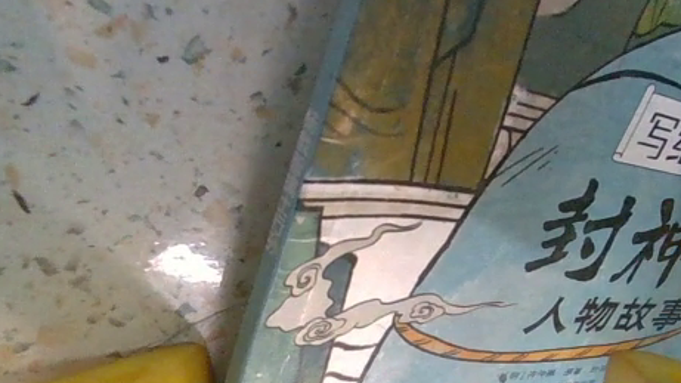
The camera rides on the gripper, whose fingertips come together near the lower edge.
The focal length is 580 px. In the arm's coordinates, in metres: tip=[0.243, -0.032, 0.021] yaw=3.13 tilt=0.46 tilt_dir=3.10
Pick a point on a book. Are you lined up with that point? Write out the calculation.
Book: pixel (587, 135)
Spot straight below the gripper: (391, 354)
Gap right in the picture ≈ 0.036 m
Gap up in the picture ≈ 0.034 m
Picture right, in the arm's axes = (cos(yaw), sin(yaw)) = (cos(3.13), sin(3.13)) = (-1.000, 0.012)
Picture up, in the arm's axes = (-sin(yaw), cos(yaw)) = (-0.012, -1.000)
Move = gap right * picture right + gap up * picture up = 0.036 * (-1.000, 0.012) + 0.034 * (-0.012, -1.000) = (-0.036, -0.034) m
New position = tip + move = (0.243, -0.032) + (-0.036, -0.034) = (0.207, -0.066) m
Length of the move = sqrt((-0.036)^2 + (-0.034)^2) = 0.050 m
Lined up (within 0.02 m)? 0.050 >= 0.02, so no
